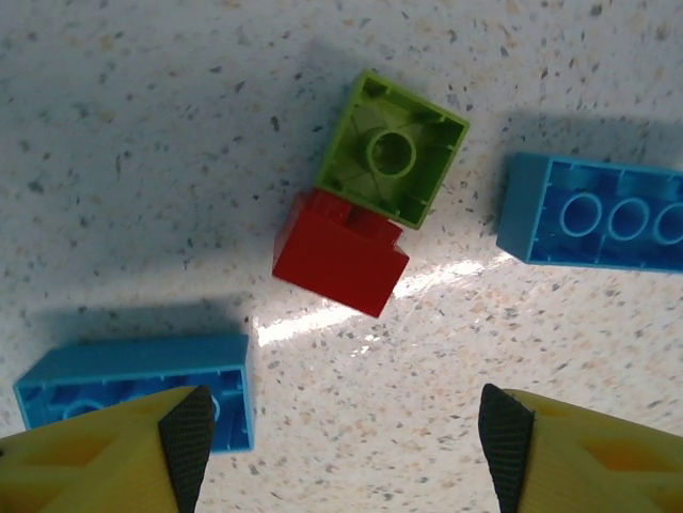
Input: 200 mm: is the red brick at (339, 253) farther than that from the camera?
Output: No
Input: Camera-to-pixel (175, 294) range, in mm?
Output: Roughly 136 mm from the viewpoint.
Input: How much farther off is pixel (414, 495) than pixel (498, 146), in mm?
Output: 40 mm more distance.
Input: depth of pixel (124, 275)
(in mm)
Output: 132 mm from the camera.
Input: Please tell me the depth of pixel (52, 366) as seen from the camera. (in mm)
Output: 121 mm from the camera.
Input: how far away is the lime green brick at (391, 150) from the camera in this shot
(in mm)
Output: Somewhere near 118 mm.
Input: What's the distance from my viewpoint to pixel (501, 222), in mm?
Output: 137 mm from the camera.
